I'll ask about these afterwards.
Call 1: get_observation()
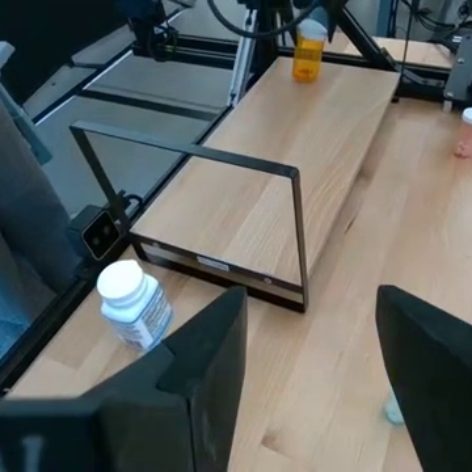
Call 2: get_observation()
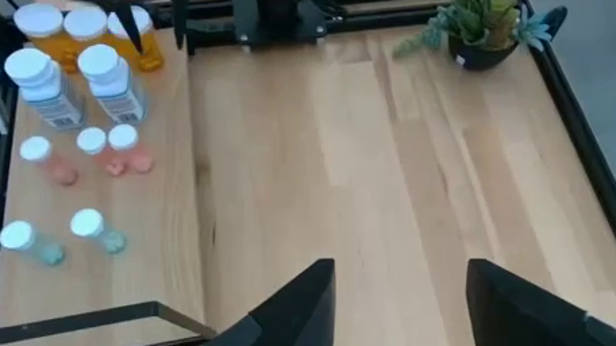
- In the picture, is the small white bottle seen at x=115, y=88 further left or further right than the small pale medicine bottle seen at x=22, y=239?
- Right.
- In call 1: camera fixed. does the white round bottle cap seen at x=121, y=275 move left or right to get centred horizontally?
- Right.
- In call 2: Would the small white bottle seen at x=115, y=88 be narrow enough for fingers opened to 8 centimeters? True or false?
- True.
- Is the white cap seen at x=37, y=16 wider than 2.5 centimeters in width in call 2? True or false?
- True.
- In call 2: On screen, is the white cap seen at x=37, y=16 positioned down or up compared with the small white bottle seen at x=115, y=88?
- Up.
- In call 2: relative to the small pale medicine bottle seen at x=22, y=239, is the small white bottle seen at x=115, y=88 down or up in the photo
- Up.
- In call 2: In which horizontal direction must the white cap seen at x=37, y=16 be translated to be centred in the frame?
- Right.
